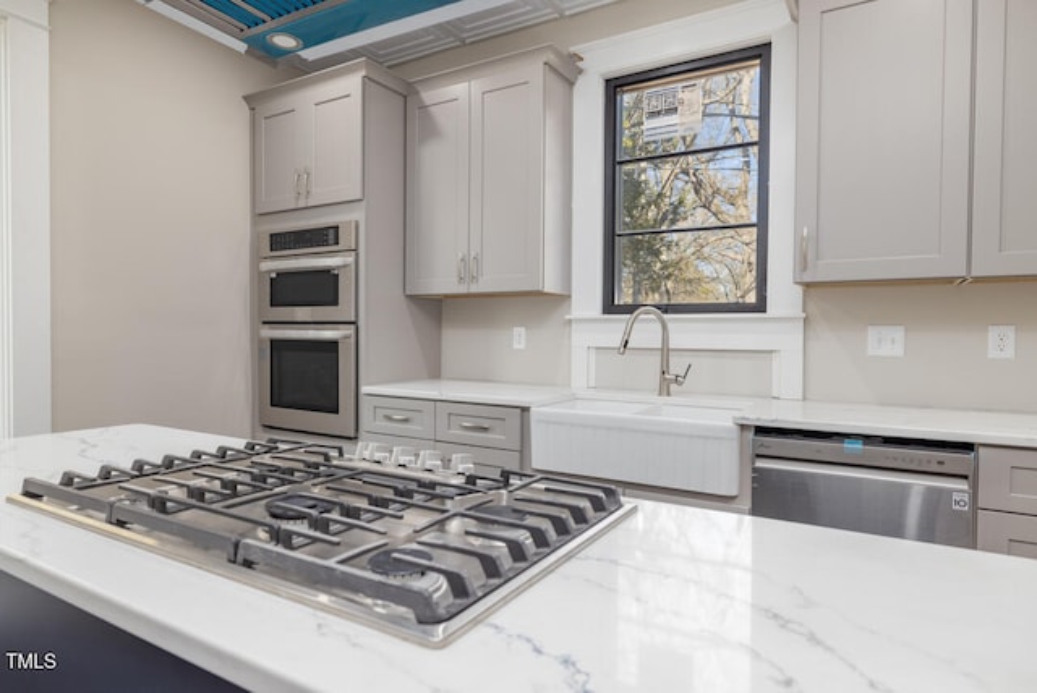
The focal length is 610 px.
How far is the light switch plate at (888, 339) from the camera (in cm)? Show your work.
Opposite edges: (867, 341), (904, 341)
True size ≈ 14.6 cm
Size in the image = 904 - 867 = 37 px
Depth = focal length * true size / size in the image = 610 * 14.6 / 37 = 240.7 cm
